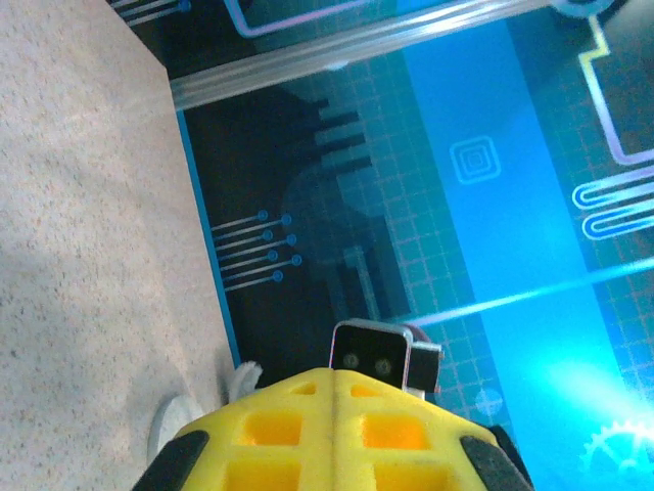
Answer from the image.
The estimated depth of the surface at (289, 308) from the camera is 69.0 centimetres.
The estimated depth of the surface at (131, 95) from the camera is 50.3 centimetres.
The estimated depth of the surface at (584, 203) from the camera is 67.0 centimetres.
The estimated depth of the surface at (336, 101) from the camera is 71.8 centimetres.
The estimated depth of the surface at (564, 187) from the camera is 67.5 centimetres.
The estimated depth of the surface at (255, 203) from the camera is 71.3 centimetres.
